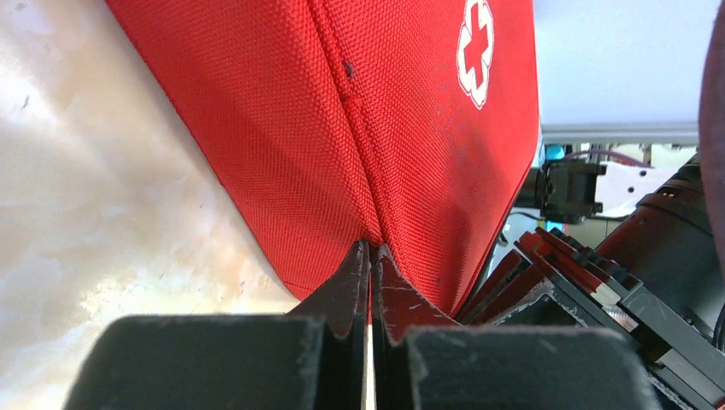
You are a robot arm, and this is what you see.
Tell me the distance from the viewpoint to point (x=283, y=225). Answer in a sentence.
From where the picture was taken, point (x=283, y=225) is about 17.2 centimetres away.

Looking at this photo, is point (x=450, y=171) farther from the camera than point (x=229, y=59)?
Yes.

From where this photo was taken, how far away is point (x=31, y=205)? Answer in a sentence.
Along the camera's viewing axis, point (x=31, y=205) is 12.2 centimetres out.

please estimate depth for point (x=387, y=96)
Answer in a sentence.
Along the camera's viewing axis, point (x=387, y=96) is 12.5 centimetres out.

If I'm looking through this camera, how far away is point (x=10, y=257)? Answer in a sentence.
The scene depth at point (x=10, y=257) is 11.9 centimetres.

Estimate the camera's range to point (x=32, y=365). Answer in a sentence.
From the look of it, point (x=32, y=365) is 12.6 centimetres from the camera.

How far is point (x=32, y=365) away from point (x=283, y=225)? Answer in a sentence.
The distance separating point (x=32, y=365) and point (x=283, y=225) is roughly 10.0 centimetres.

